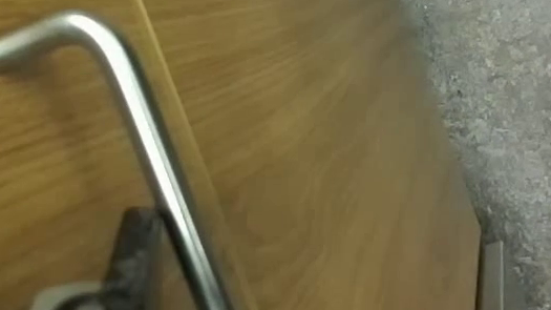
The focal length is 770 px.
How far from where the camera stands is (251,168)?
0.900ft

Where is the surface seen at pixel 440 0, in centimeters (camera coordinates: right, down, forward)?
(17.4, -16.4, 83.1)

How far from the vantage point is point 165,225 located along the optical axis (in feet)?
0.51

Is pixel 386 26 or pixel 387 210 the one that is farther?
pixel 386 26

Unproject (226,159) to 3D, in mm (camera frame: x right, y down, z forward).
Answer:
(-17, 1, 255)

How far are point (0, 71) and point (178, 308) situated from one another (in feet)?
0.25

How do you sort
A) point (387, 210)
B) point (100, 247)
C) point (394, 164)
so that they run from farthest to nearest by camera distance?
point (394, 164) > point (387, 210) > point (100, 247)

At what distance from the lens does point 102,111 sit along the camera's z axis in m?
0.19

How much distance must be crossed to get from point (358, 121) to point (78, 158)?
281mm

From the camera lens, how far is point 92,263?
0.555 feet

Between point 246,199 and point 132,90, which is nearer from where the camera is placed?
point 132,90

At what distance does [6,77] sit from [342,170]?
0.792 feet

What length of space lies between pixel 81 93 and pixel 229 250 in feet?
0.25

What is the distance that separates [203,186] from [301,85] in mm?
138

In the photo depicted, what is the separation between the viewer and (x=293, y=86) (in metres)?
0.35

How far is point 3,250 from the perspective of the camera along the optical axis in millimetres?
145

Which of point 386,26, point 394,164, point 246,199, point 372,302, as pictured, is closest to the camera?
point 246,199

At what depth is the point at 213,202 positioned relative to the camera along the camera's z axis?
237 millimetres

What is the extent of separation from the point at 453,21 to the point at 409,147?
1.034 feet

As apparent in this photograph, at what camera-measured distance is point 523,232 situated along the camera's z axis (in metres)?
0.86

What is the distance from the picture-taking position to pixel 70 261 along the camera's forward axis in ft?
0.53

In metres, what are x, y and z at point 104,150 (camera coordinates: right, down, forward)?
(-0.042, -0.001, 0.187)

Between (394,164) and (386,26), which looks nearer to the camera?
(394,164)
